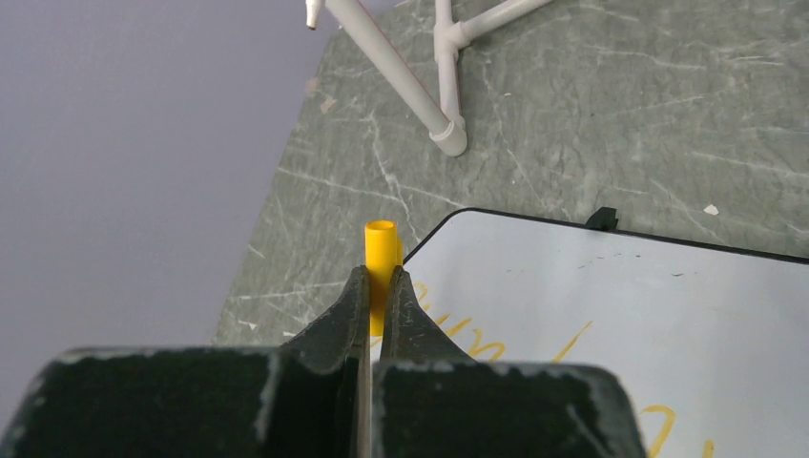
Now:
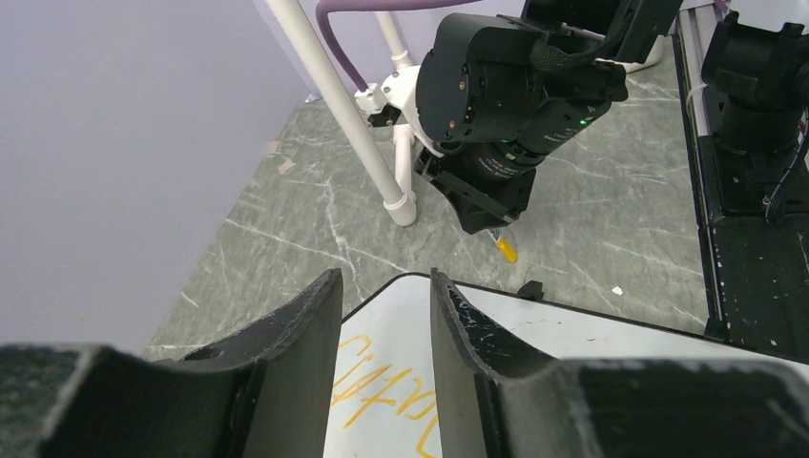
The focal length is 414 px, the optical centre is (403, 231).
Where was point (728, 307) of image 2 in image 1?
out of view
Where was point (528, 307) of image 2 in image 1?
[600, 239]
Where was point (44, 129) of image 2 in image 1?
[89, 106]
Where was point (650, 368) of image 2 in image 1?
on the gripper
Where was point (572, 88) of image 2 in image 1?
moved
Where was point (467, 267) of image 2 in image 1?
[528, 196]
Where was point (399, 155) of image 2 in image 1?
[442, 75]
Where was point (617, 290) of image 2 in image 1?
[711, 209]
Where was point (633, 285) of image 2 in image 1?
[733, 202]
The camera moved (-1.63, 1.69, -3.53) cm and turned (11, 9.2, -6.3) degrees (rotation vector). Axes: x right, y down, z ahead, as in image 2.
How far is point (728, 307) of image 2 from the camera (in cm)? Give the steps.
In image 1: out of view, so can't triangulate
Depth by eye ~ 35.6 cm
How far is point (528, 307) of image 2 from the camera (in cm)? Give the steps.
In image 1: (600, 239)
Lens distortion: small
With the camera's turn undone = (600, 239) rotated by (-11, -9.2, 6.3) degrees = (521, 334)
Parallax in y = 334 - 307 = 27 px
Pixels from centre = 334 - 231 = 103 px
Depth = (focal length * move down - pixels from centre * move ahead) / parallax = (414 * 1.69 - 103 * (-3.53)) / 27 = (699.66 - (-363.59)) / 27 = 1063.25 / 27 = 39.4 cm
